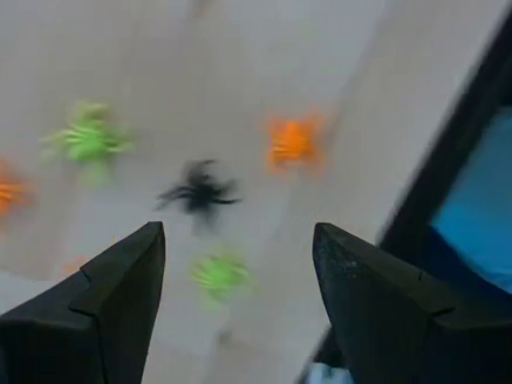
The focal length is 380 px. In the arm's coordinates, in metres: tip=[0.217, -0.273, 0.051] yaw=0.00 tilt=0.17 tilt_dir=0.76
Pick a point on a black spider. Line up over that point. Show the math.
Black spider: pixel (200, 191)
Where the gripper would land: (214, 187)
Error right in the picture ≈ -0.007 m
Error up in the picture ≈ -0.001 m
Picture right, in the arm's axes = (cos(yaw), sin(yaw)) = (cos(0.00), sin(0.00)) = (1.000, 0.000)
Picture up, in the arm's axes = (-sin(yaw), cos(yaw)) = (0.000, 1.000)
Move = error right × picture right + error up × picture up = -0.007 × (1.000, 0.000) + (-0.001) × (0.000, 1.000) = (-0.007, -0.001) m
Target = tip + move = (0.217, -0.273) + (-0.007, -0.001) = (0.210, -0.274) m
Length of the move = √((-0.007)² + (-0.001)²) = 0.007 m
Lined up already (within 0.02 m)? 0.007 < 0.02, so yes
